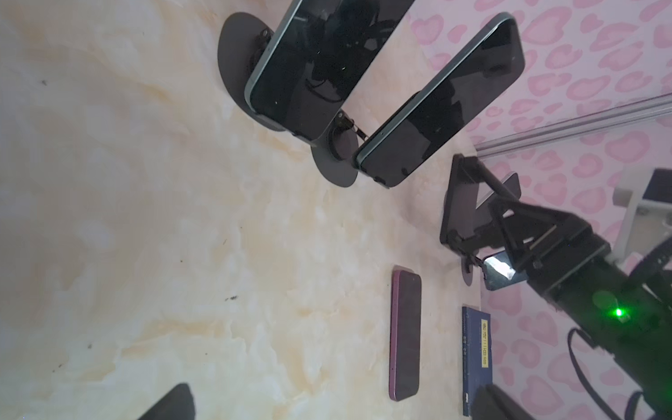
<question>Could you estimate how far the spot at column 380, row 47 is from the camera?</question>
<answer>22 cm</answer>
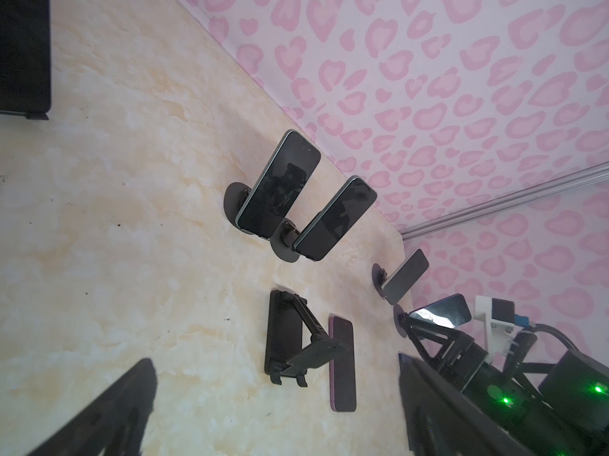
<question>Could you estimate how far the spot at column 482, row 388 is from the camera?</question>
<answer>36 cm</answer>
